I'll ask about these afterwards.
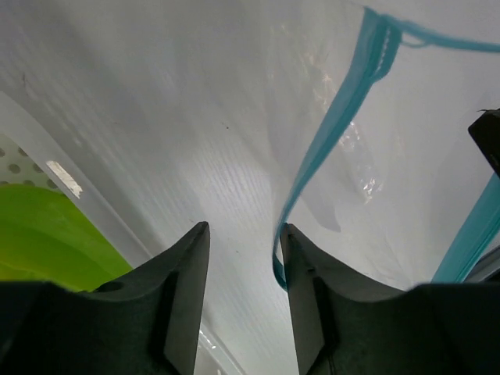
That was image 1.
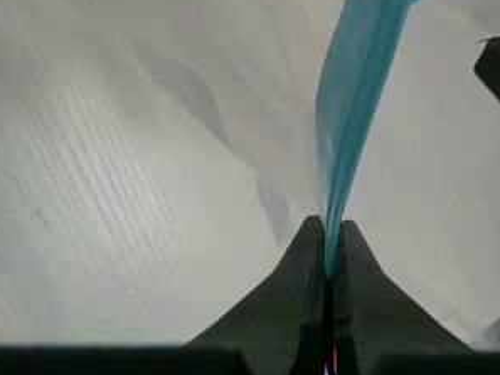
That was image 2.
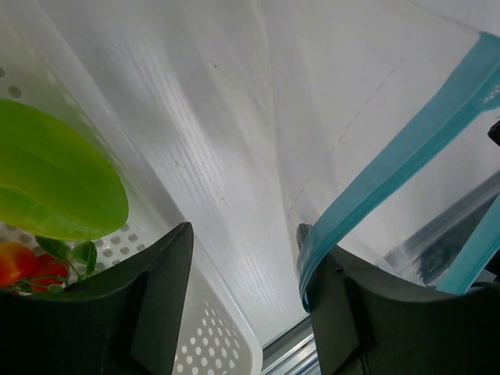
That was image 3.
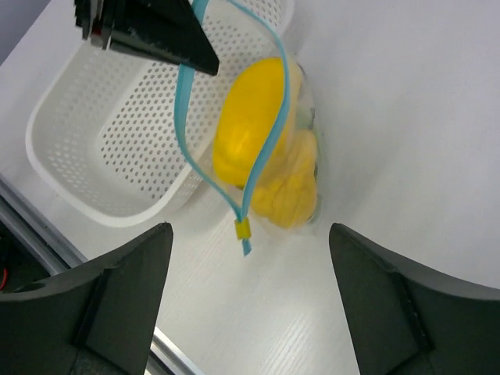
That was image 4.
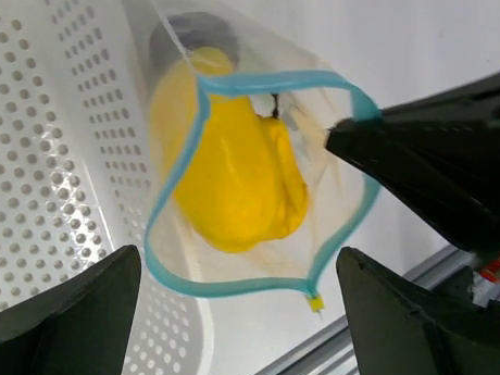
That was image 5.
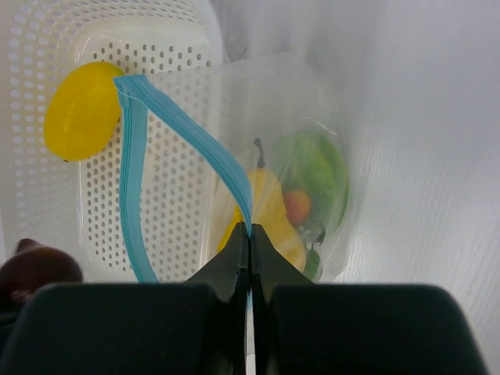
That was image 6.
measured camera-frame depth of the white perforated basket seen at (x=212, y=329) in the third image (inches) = 10.7
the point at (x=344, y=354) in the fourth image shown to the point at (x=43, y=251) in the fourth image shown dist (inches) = 16.8
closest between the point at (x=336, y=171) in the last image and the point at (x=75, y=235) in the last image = point at (x=336, y=171) in the last image
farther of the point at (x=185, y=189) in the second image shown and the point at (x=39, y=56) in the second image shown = point at (x=185, y=189) in the second image shown
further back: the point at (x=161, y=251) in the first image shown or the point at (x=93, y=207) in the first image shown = point at (x=161, y=251) in the first image shown
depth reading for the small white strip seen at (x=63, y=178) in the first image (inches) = 7.4
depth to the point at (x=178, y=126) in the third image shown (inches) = 8.7
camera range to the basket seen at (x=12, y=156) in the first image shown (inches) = 6.9
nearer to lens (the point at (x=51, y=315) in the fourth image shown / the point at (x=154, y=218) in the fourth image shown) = point at (x=51, y=315) in the fourth image shown
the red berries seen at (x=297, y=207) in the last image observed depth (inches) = 11.2
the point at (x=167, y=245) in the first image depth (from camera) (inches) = 9.2
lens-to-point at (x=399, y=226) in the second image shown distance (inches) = 14.4
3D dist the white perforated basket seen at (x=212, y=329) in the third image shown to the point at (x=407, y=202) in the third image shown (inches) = 11.5
